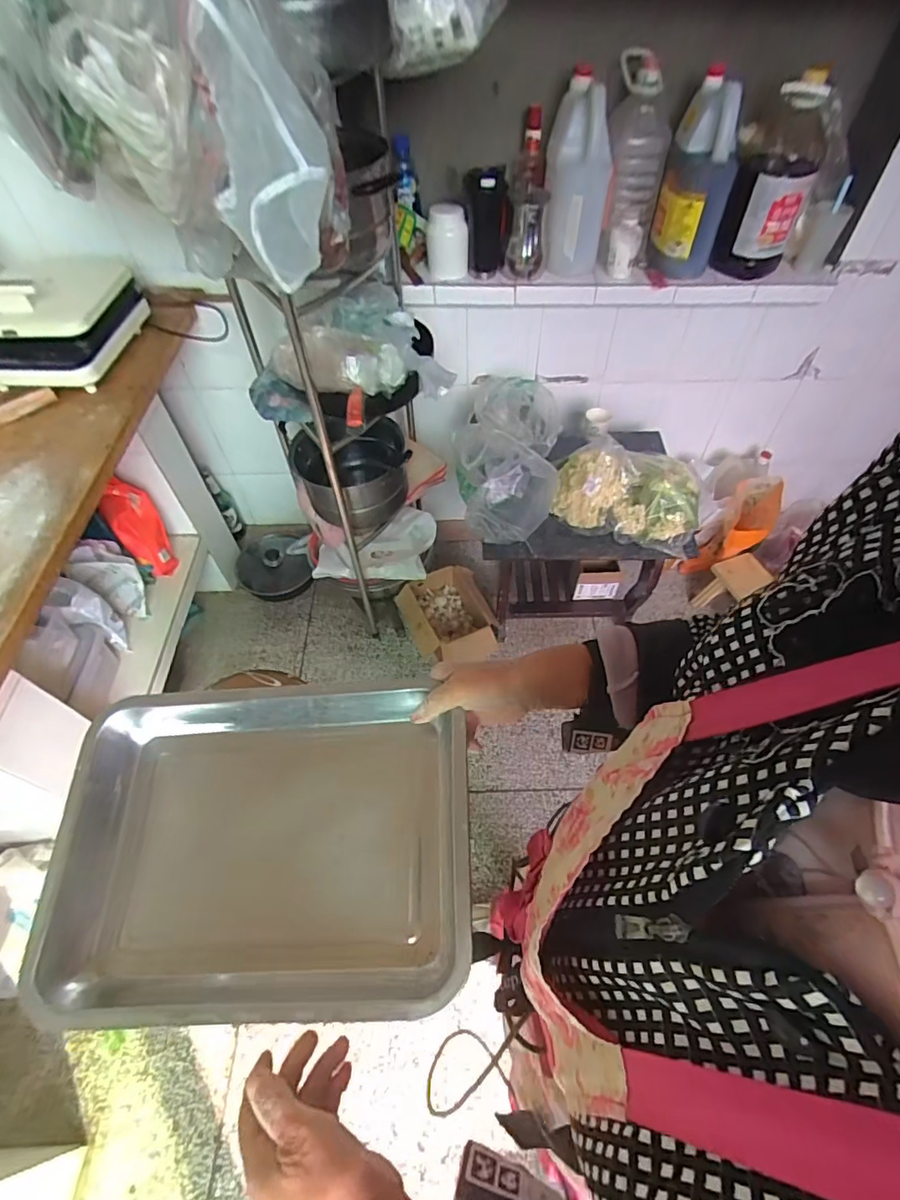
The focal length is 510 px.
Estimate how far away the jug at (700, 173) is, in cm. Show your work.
Edges: (723, 66), (660, 279)
Actual span ≈ 47.4 cm
Span in pixels = sqrt((723 - 660)^2 + (279 - 66)^2) = 222 px
Depth = focal length * actual span / span in pixels = 510 * 47.4 / 222 = 108.9 cm
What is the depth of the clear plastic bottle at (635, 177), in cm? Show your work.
Edges: (641, 46), (627, 278)
Actual span ≈ 50.7 cm
Span in pixels = sqrt((641 - 627)^2 + (278 - 46)^2) = 232 px
Depth = focal length * actual span / span in pixels = 510 * 50.7 / 232 = 111.5 cm
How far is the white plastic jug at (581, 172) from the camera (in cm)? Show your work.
Edges: (581, 66), (576, 279)
Actual span ≈ 46.8 cm
Span in pixels = sqrt((581 - 576)^2 + (279 - 66)^2) = 213 px
Depth = focal length * actual span / span in pixels = 510 * 46.8 / 213 = 112.1 cm
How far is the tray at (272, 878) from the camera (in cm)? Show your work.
Edges: (49, 861), (471, 861)
Actual span ≈ 36.0 cm
Span in pixels = 471 - 49 = 422 px
Depth = focal length * actual span / span in pixels = 510 * 36.0 / 422 = 43.5 cm
